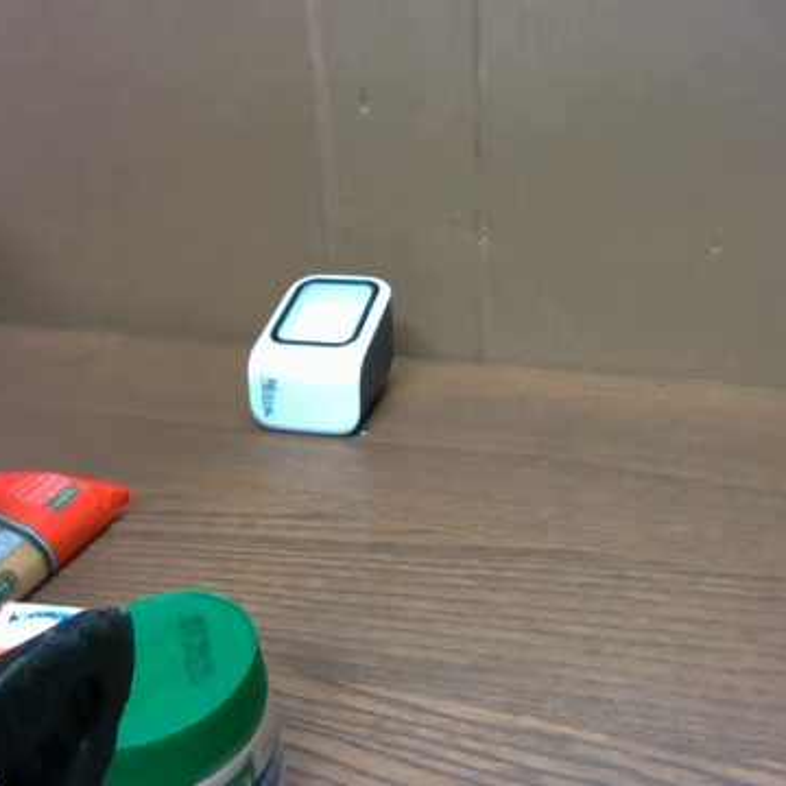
- the green-lidded jar approach-axis distance ahead of gripper: 8cm
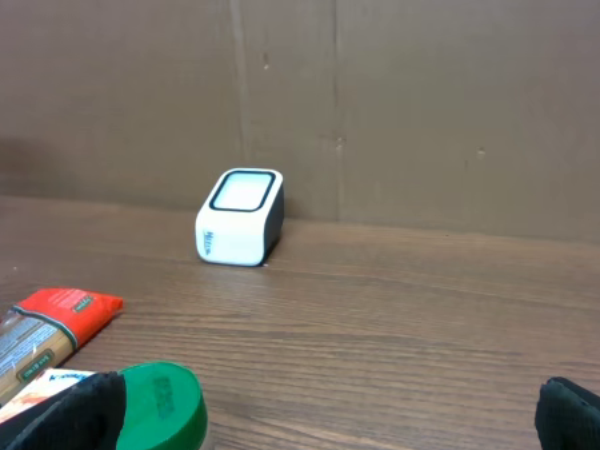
- the green-lidded jar approach-axis distance ahead of gripper: 8cm
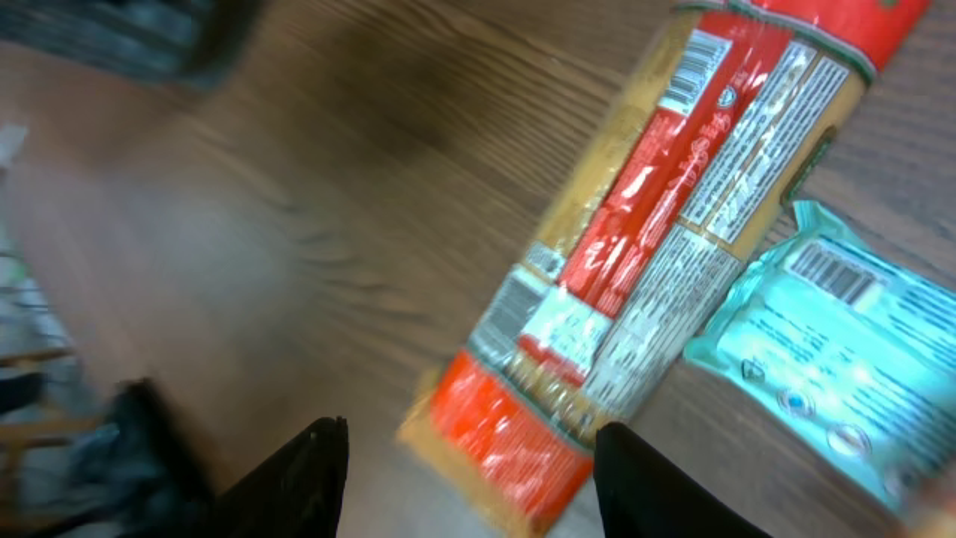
- the mint-green packet approach-axis distance ahead of gripper: 8cm
